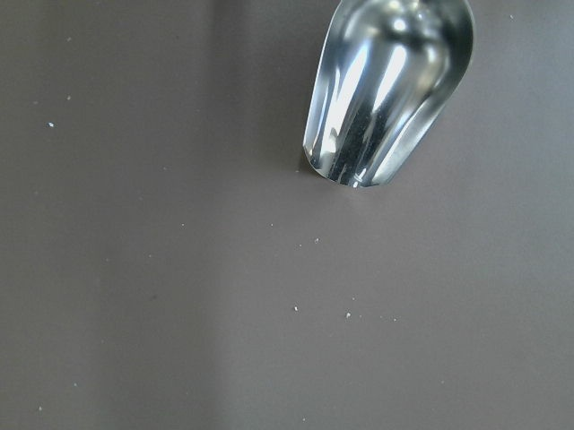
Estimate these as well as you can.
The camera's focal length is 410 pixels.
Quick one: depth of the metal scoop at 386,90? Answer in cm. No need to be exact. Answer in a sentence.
In camera coordinates, the metal scoop at 386,90 has a depth of 29 centimetres.
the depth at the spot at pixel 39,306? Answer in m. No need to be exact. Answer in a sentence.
The distance between the lens and the spot at pixel 39,306 is 0.31 metres.
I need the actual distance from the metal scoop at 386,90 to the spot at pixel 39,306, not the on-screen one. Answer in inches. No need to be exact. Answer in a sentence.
The metal scoop at 386,90 and the spot at pixel 39,306 sit about 12 inches from each other.
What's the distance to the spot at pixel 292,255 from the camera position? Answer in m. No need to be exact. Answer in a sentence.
Looking through the camera, the spot at pixel 292,255 is about 0.32 metres away.
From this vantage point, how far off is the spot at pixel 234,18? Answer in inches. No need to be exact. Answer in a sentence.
Relative to the camera, the spot at pixel 234,18 sits at a depth of 12 inches.
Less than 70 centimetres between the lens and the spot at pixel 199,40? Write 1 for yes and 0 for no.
1
